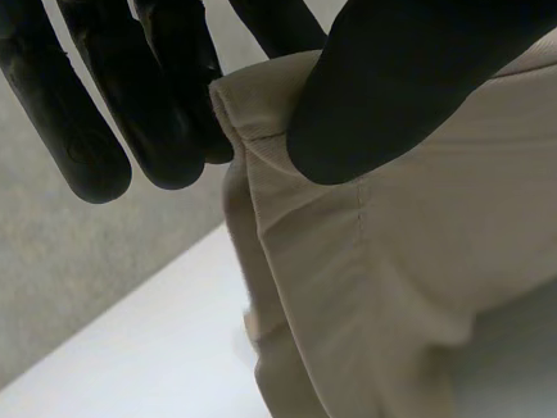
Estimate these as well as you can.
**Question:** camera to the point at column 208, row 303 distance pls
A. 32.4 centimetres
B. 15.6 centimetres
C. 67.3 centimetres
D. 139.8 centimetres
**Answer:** C.

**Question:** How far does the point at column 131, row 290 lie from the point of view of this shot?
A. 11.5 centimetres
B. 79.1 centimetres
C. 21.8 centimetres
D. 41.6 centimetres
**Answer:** B.

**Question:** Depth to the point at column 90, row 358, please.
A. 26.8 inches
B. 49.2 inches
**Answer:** A.

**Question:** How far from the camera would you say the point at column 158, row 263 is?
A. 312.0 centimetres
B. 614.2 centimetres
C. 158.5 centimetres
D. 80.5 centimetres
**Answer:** D.

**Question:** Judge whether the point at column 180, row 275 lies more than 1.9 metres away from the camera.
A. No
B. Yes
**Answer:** A.

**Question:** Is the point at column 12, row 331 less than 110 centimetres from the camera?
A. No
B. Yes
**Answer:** B.

